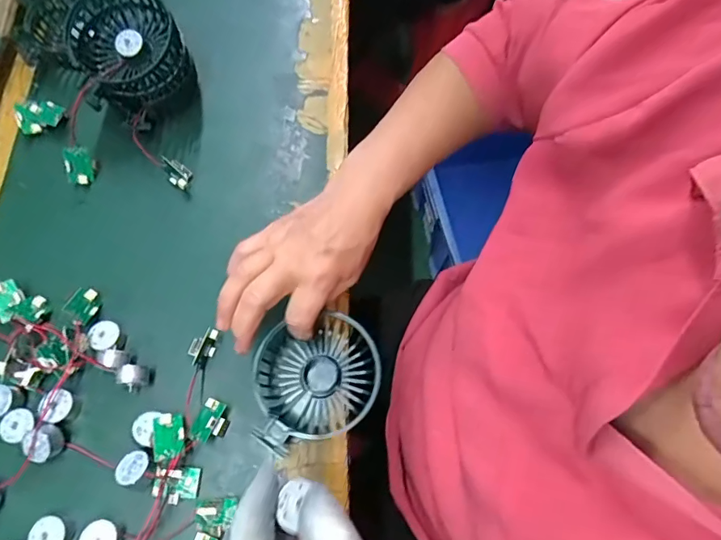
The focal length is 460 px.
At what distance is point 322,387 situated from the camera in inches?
13.67

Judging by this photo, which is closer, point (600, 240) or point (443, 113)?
point (600, 240)

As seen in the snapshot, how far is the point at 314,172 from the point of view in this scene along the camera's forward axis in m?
0.423

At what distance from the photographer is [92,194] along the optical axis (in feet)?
1.363

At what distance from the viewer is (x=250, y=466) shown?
1.087 ft

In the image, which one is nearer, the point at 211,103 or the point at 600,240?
the point at 600,240

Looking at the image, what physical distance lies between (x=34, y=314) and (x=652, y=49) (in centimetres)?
44.7

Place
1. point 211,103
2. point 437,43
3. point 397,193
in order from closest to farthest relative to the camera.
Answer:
point 397,193
point 211,103
point 437,43

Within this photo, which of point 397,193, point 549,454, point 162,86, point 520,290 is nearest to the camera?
point 549,454

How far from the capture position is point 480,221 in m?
1.053

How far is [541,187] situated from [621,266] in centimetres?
7.6

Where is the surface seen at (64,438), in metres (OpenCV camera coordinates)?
(-0.214, 0.122, 0.333)

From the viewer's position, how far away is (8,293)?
0.361 meters

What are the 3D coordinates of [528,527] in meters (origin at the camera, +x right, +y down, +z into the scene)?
(0.092, 0.141, 0.252)

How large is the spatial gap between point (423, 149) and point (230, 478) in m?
0.280

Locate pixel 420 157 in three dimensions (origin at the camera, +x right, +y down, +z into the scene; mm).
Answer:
(46, -86, 350)

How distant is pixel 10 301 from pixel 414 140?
0.337m

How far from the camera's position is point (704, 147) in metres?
0.211

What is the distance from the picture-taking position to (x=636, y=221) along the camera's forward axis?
0.236 metres

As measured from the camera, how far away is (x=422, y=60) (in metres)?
1.132

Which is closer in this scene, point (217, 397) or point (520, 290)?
point (520, 290)

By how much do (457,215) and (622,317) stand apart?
0.837 metres

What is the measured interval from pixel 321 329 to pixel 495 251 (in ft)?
0.467
